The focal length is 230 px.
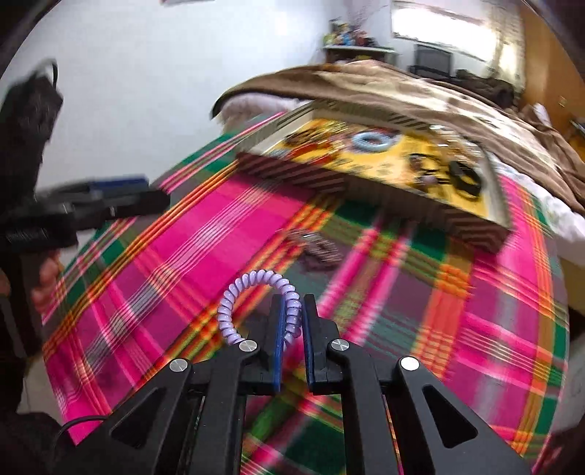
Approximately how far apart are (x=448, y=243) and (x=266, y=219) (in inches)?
6.90

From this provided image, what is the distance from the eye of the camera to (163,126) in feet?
3.445

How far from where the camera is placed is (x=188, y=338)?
141 millimetres

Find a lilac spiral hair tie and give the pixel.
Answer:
(256, 289)

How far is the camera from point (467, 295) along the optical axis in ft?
0.446

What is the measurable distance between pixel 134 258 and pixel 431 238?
0.975ft

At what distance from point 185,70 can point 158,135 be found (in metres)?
0.447

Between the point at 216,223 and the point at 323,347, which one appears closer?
the point at 323,347

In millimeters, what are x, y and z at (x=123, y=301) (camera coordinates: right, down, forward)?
(-158, 53, 164)

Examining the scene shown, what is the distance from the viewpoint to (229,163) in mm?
299

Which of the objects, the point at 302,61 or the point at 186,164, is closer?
the point at 186,164

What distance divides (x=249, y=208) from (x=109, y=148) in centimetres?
120.5

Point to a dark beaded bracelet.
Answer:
[317, 249]

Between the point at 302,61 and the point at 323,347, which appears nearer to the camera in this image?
the point at 323,347

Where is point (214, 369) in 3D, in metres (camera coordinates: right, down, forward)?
(-0.025, 0.040, 0.062)

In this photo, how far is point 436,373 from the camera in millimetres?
105

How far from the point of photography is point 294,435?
0.096 metres

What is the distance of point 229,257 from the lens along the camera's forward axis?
0.613ft

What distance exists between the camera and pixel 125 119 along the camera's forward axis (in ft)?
2.692
